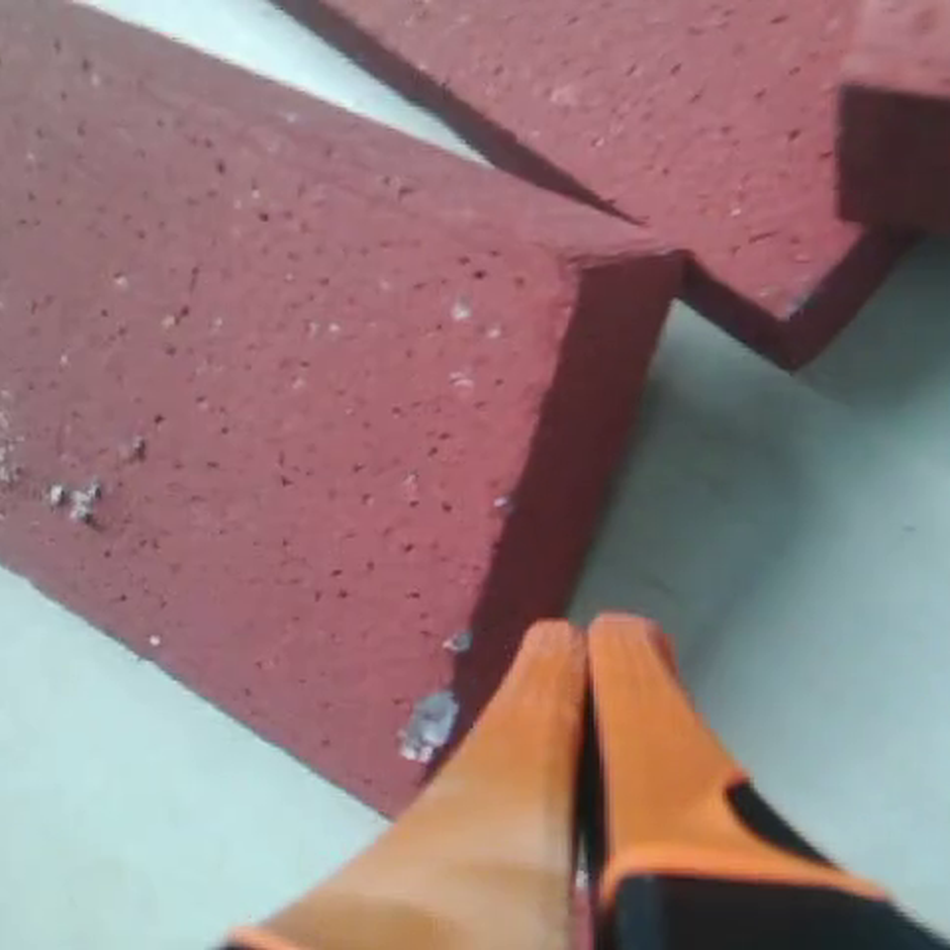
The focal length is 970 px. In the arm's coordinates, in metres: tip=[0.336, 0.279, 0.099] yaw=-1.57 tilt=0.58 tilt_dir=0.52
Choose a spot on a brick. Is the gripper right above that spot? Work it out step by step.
Brick: at (337, 361)
Going straight down, the gripper lands at: (736, 637)
Offset right in the picture ~ -0.059 m
Offset up in the picture ~ 0.051 m
Picture right, in the arm's axes = (cos(yaw), sin(yaw)) = (cos(-1.57), sin(-1.57)) = (0.001, -1.000)
Picture up, in the arm's axes = (-sin(yaw), cos(yaw)) = (1.000, 0.001)
Move = offset right * picture right + offset up * picture up = -0.059 * (0.001, -1.000) + 0.051 * (1.000, 0.001) = (0.051, 0.059) m
Goal = tip + move = (0.336, 0.279) + (0.051, 0.059) = (0.387, 0.338) m
Length of the move = sqrt(0.051**2 + 0.059**2) = 0.078 m
Lined up (within 0.02 m)? 0.078 >= 0.02, so no
